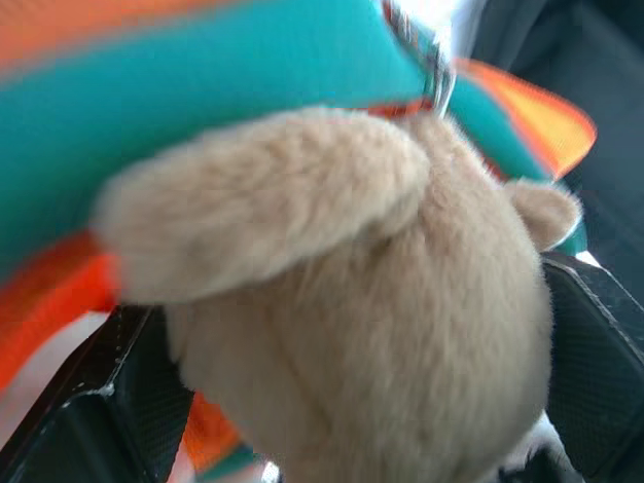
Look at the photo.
depth of the spot at pixel column 99, row 452	6.1 cm
the spot at pixel column 505, row 370 to the spot at pixel column 99, row 452 dist	6.4 cm
Euclidean the spot at pixel column 251, row 436–the spot at pixel column 301, row 447	1.0 cm
the spot at pixel column 604, row 442 / the spot at pixel column 152, row 462 distance	7.5 cm
lens-to-spot at pixel column 301, row 447 distance	6.2 cm
camera range to the spot at pixel column 352, row 128	6.1 cm
